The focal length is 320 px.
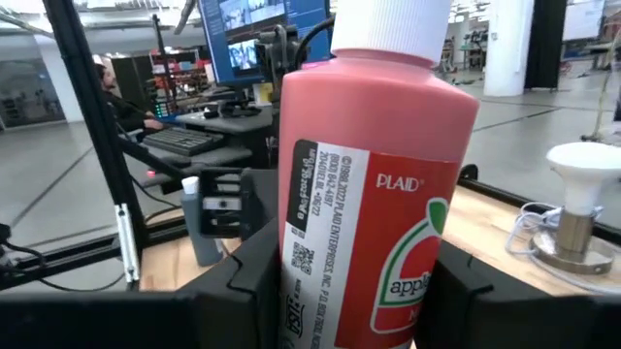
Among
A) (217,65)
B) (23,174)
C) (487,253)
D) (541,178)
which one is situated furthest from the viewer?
(23,174)

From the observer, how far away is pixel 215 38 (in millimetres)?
1382

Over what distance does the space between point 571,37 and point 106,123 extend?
22.540ft

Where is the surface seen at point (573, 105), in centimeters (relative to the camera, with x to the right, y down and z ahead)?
(404.7, -109.1, 478.9)

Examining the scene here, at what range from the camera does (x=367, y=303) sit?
0.245 feet

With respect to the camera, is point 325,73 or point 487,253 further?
point 487,253

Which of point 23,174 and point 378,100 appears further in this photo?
point 23,174

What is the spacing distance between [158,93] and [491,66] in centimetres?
570.3

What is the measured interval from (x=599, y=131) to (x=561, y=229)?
146.41 inches

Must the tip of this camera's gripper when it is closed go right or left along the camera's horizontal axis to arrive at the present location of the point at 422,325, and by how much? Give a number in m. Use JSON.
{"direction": "right", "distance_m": 0.018}

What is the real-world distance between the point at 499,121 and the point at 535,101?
129.7 cm

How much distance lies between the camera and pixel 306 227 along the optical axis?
0.07 meters

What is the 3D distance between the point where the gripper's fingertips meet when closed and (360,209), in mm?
41

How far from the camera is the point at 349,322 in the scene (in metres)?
0.08

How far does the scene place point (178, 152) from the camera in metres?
1.10

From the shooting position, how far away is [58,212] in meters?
2.93

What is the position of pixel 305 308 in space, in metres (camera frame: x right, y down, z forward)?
(-0.001, 0.033, 0.078)

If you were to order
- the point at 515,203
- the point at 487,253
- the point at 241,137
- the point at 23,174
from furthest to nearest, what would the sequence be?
1. the point at 23,174
2. the point at 241,137
3. the point at 515,203
4. the point at 487,253

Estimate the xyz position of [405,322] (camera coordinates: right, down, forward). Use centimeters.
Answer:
(2.4, 3.6, 7.8)

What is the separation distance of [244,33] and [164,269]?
99.5 cm

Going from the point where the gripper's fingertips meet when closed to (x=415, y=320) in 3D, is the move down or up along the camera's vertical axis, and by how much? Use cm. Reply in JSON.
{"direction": "down", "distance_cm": 1.9}

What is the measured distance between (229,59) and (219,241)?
102.2cm

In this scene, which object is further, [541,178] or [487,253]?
[541,178]

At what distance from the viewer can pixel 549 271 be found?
46.4cm

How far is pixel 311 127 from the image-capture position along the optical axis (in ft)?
0.23

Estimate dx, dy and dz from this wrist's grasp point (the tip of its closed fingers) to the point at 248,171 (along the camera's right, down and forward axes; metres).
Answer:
(-0.058, -0.022, 0.134)

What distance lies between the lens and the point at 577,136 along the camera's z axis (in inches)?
142.34
